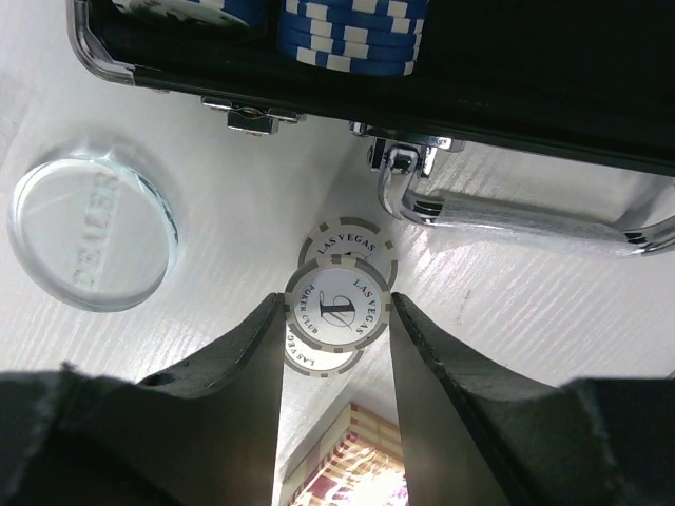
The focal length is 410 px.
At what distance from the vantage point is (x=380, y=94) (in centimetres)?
10.9

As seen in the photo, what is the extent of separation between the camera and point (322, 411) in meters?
0.196

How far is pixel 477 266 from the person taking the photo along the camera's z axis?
0.168m

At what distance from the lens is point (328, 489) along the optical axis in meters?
0.186

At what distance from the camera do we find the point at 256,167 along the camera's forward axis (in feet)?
0.511

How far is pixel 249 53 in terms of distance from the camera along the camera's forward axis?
4.25 inches

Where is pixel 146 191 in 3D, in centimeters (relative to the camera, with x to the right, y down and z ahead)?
(-7.5, -2.5, 15.7)

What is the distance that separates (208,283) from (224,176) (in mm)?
46

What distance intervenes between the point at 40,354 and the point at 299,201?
141 millimetres

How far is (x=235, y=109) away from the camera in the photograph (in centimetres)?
11.6

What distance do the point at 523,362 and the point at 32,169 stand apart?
0.716 ft

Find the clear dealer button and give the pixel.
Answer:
(93,237)

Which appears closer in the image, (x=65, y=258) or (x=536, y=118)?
(x=536, y=118)

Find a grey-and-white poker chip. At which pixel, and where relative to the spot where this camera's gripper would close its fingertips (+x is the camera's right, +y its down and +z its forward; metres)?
[338,306], offset (0.000, 0.002, 0.001)

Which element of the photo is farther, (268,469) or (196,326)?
(196,326)

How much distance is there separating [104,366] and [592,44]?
0.755ft

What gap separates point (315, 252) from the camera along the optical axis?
0.164 m

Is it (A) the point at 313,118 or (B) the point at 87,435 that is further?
(A) the point at 313,118

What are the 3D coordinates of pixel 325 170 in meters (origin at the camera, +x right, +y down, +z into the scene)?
(-0.006, -0.032, 0.156)
